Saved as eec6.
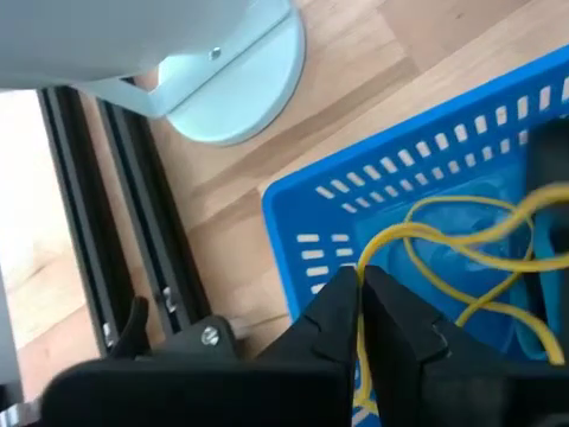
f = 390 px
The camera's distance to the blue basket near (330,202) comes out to 0.164 m.
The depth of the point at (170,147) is 0.263 m.
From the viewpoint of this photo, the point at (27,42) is 0.117 m away.
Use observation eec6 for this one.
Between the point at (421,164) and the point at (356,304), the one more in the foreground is the point at (356,304).
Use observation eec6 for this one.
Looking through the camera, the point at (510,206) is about 0.153 m away.
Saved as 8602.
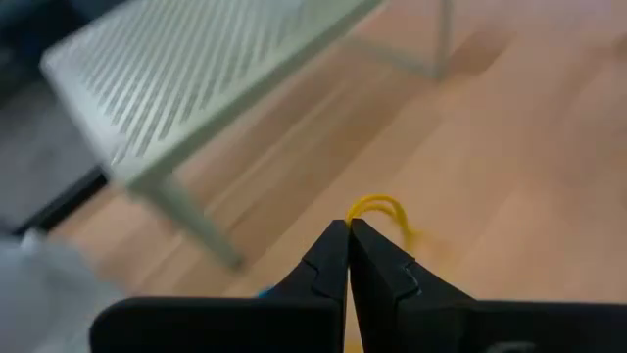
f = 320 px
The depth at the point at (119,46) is 0.277 m.
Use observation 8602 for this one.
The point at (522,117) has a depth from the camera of 0.324 m.
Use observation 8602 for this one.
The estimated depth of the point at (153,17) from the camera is 0.295 m.
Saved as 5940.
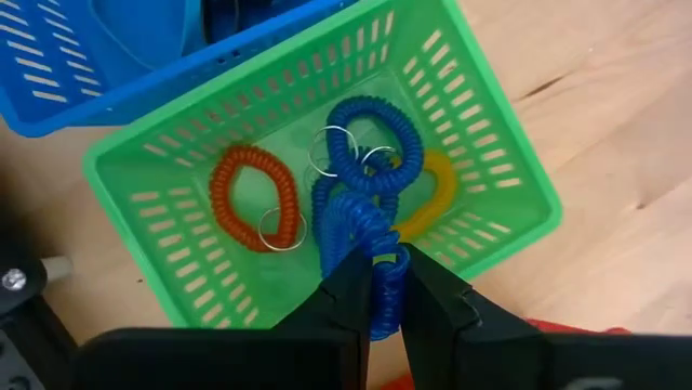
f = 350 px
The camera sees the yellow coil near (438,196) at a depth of 0.184 m.
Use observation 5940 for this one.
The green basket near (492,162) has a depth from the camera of 0.156 m.
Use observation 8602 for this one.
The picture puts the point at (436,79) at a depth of 0.379 m.
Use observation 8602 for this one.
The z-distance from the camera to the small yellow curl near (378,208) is 0.295 m.
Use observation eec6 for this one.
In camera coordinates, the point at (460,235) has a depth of 0.163 m.
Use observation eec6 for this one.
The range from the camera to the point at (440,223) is 0.168 m.
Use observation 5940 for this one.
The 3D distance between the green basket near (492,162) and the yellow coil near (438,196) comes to 0.036 m.
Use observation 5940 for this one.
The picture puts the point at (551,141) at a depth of 0.196 m.
